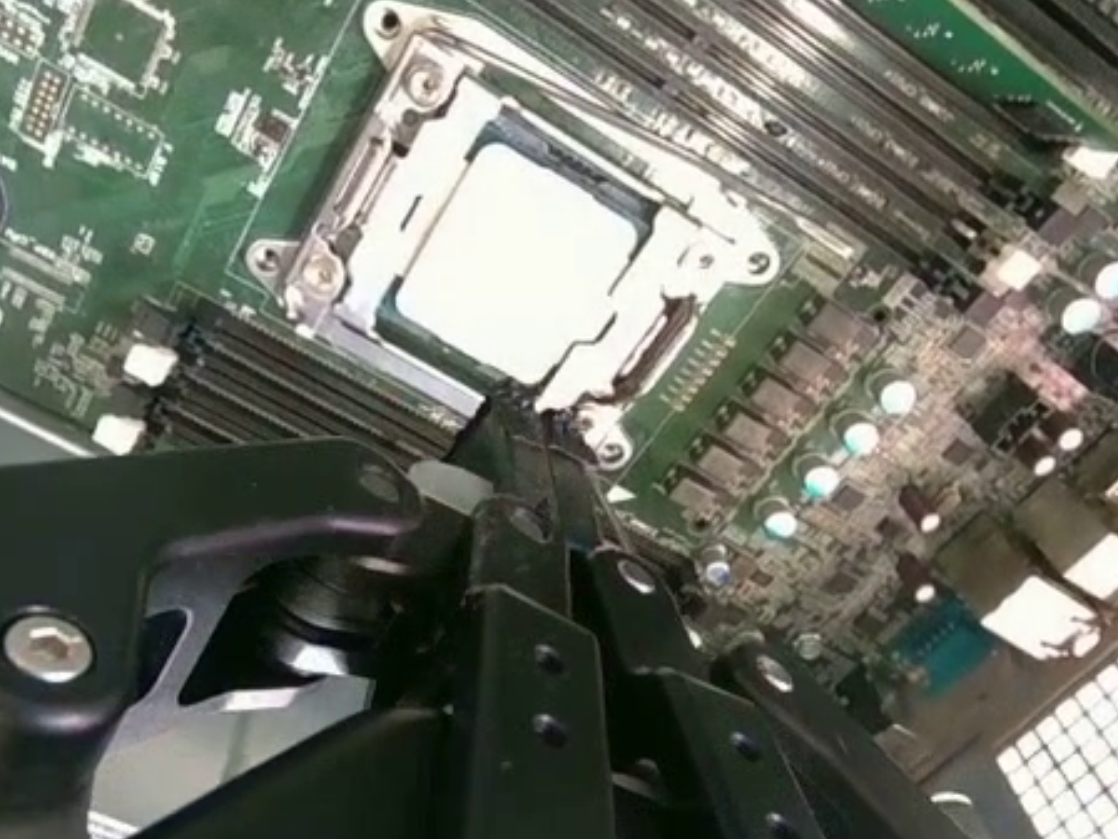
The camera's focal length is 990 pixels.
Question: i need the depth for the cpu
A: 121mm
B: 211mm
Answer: B: 211mm

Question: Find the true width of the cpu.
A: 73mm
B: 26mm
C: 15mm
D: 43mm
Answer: D: 43mm

